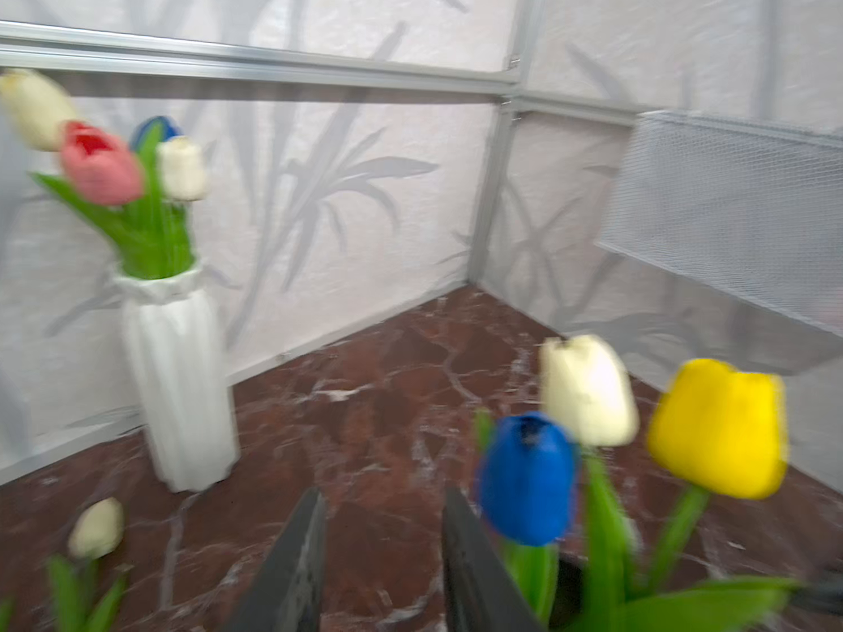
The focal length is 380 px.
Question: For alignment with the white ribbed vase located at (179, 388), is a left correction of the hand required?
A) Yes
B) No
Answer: A)

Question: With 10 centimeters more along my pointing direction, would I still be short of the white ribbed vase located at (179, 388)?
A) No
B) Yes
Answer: B)

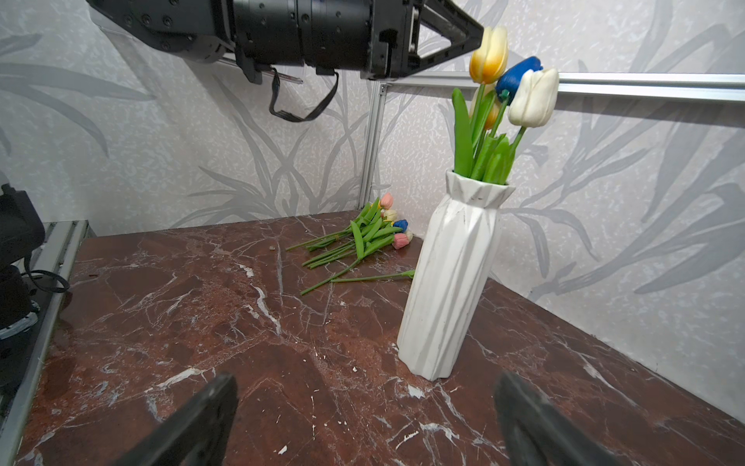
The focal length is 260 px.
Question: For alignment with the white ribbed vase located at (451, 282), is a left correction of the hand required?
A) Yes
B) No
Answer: B)

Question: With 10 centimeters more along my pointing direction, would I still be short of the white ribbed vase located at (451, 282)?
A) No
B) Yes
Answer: B)

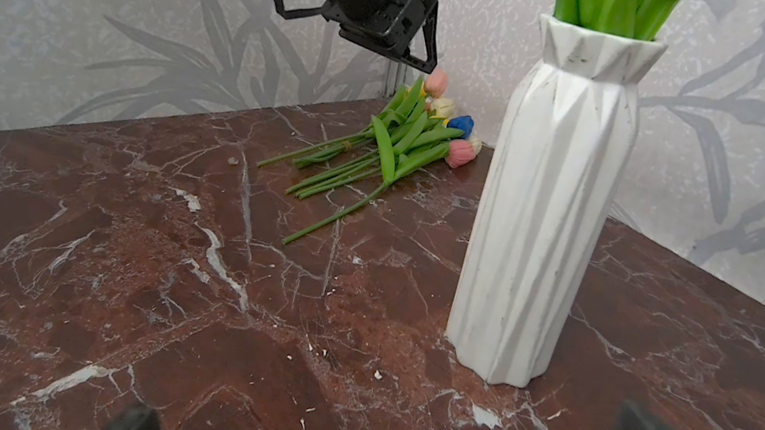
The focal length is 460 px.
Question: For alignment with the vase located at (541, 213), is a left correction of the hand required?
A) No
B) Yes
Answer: A)

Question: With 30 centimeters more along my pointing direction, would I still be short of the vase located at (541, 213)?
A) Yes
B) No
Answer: B)

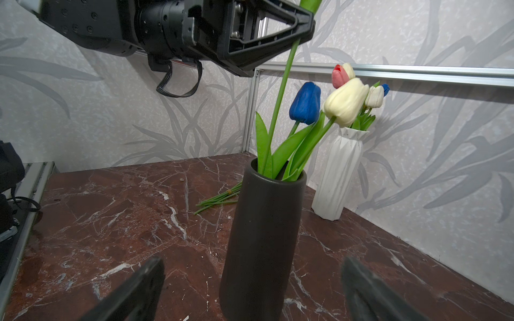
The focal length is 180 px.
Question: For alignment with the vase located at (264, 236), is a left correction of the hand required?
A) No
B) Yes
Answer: A)

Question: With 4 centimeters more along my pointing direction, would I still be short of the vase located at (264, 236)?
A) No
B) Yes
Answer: B)

